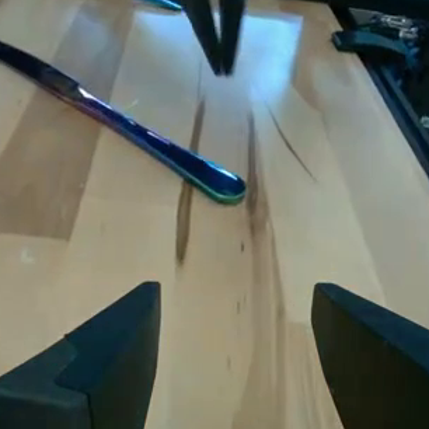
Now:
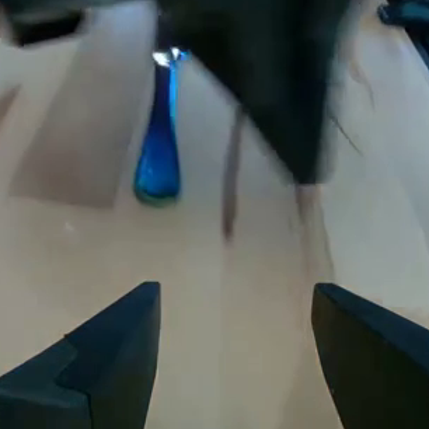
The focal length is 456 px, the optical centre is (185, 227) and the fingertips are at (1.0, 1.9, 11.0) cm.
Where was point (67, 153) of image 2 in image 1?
[27, 185]
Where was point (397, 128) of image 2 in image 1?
[348, 151]
